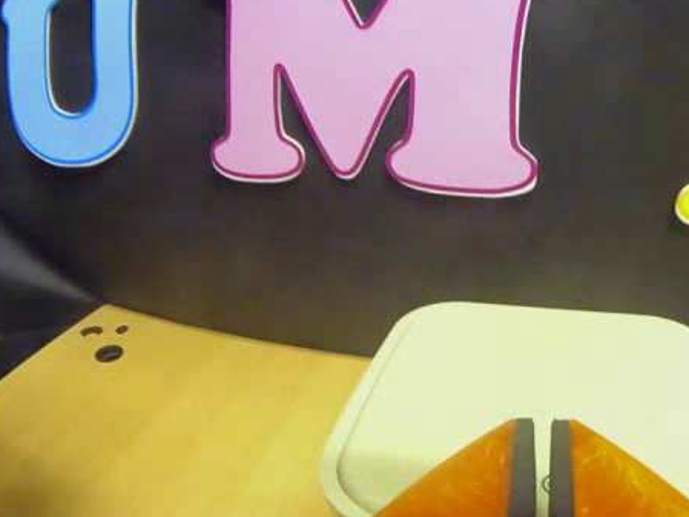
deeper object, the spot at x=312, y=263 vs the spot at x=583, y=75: The spot at x=312, y=263.
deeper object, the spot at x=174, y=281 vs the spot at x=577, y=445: The spot at x=174, y=281.
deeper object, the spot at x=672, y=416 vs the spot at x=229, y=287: The spot at x=229, y=287.
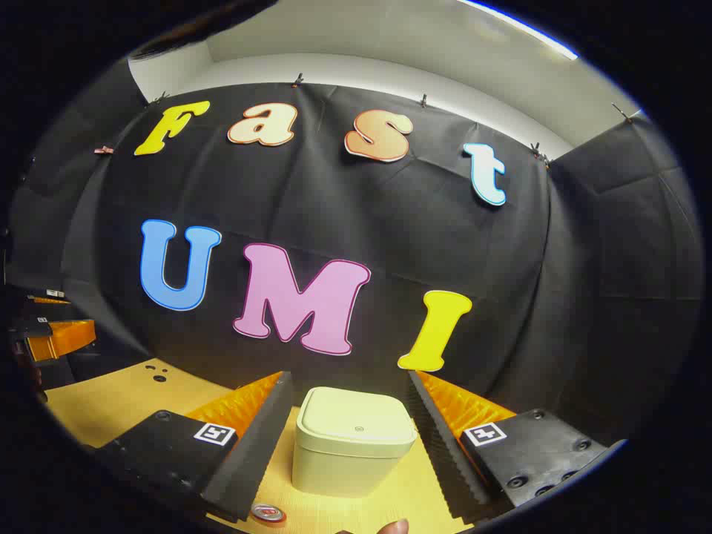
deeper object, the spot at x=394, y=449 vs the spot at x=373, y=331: The spot at x=373, y=331.
